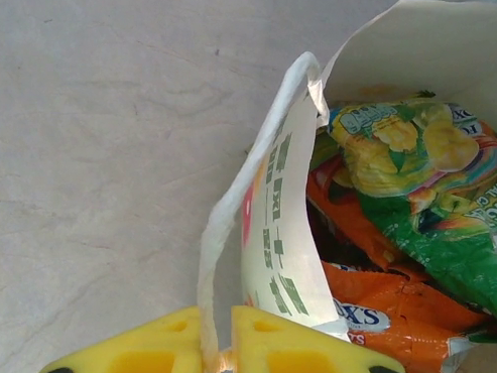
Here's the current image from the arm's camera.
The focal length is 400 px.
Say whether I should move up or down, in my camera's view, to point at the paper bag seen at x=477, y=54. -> Up
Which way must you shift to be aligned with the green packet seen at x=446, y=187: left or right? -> Right
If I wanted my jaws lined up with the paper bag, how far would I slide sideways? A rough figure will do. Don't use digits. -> Six inches right
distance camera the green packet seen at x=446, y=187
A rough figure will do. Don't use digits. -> Eight inches
